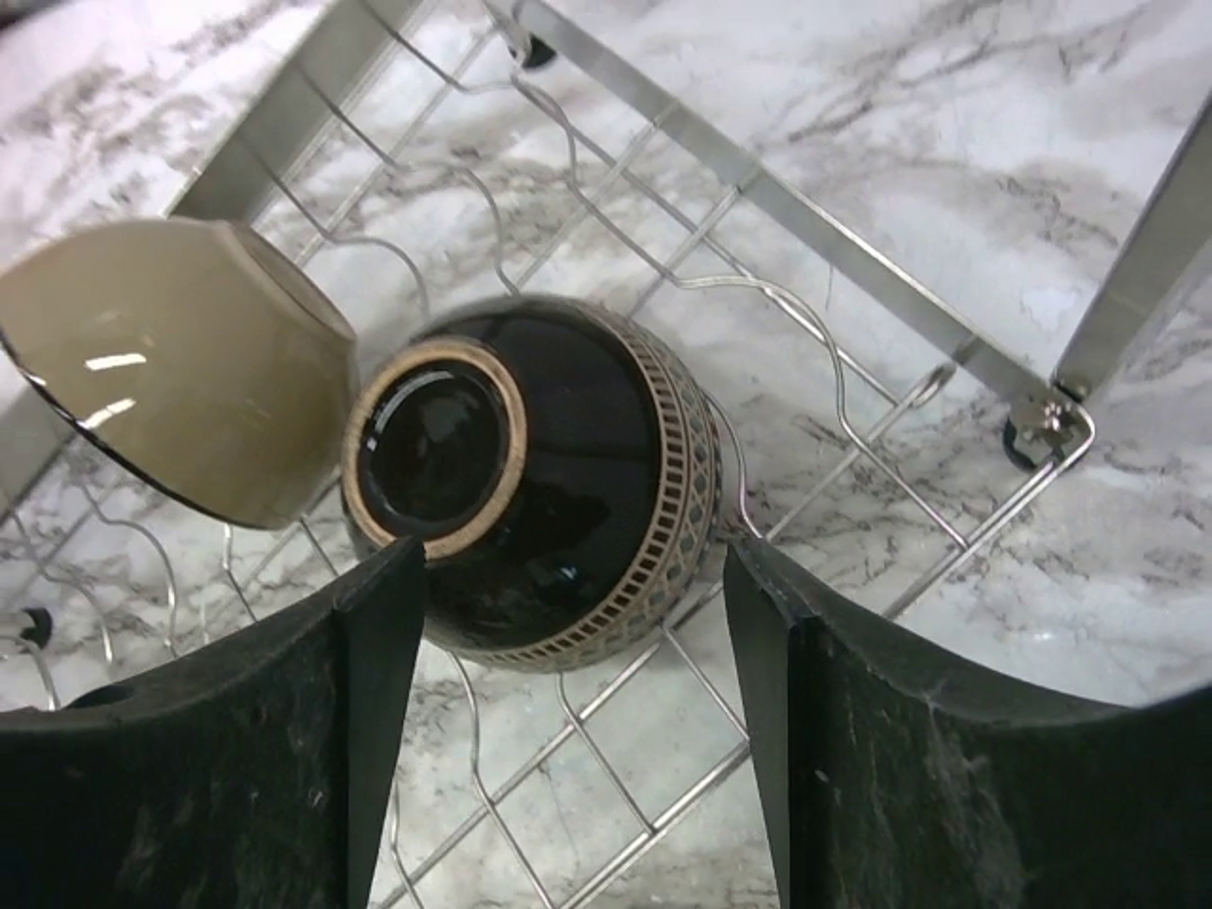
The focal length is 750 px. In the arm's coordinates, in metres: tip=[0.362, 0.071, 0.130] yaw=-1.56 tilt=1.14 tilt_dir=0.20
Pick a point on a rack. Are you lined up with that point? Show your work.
Rack: pixel (430, 175)
Where the gripper would land if lowered vertically: (640, 564)
Gap right in the image ≈ -0.122 m
Gap up in the image ≈ 0.186 m
Image right, in the arm's axes = (cos(yaw), sin(yaw)) = (cos(-1.56), sin(-1.56)) = (0.011, -1.000)
Image up, in the arm's axes = (-sin(yaw), cos(yaw)) = (1.000, 0.011)
Move = gap right × image right + gap up × image up = -0.122 × (0.011, -1.000) + 0.186 × (1.000, 0.011) = (0.185, 0.124) m
Goal = tip + move = (0.362, 0.071) + (0.185, 0.124) = (0.547, 0.195) m
Distance to move = √(0.185² + 0.124²) = 0.223 m
Lined up (within 0.02 m)? 0.223 ≥ 0.02, so no
